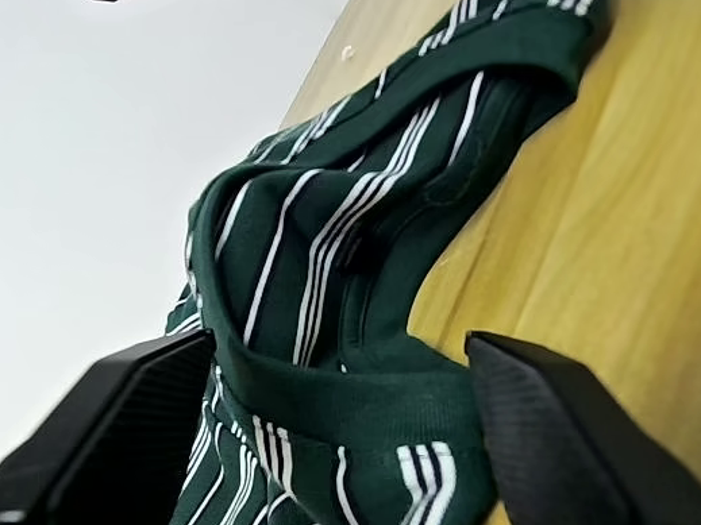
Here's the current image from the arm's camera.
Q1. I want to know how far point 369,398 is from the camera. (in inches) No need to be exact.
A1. 4 inches.

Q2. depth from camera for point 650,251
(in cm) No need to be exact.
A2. 8 centimetres.

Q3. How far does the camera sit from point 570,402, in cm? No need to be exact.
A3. 6 centimetres.

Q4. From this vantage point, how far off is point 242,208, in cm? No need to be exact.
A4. 13 centimetres.

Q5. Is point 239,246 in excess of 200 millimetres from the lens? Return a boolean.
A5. False

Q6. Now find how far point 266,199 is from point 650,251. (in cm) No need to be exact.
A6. 10 centimetres.

